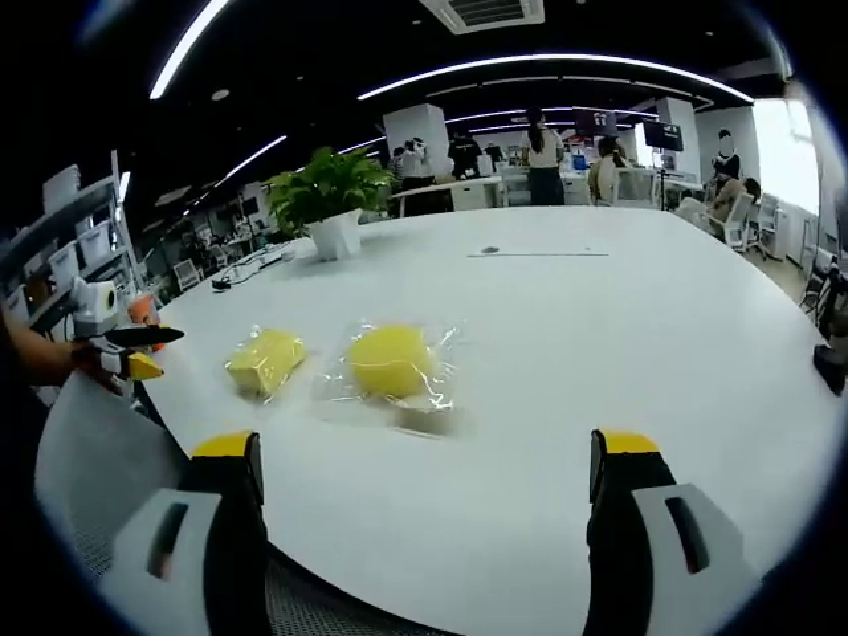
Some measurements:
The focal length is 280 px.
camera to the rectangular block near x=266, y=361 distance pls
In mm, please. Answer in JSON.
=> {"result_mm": 288}
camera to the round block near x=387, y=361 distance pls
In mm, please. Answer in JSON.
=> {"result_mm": 243}
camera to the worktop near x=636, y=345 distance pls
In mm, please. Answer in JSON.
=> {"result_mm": 235}
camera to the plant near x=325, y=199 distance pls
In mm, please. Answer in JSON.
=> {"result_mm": 681}
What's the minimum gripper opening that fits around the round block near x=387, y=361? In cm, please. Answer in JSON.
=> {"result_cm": 7.6}
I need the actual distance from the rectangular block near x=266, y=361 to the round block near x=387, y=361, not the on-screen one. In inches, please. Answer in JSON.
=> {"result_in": 6.3}
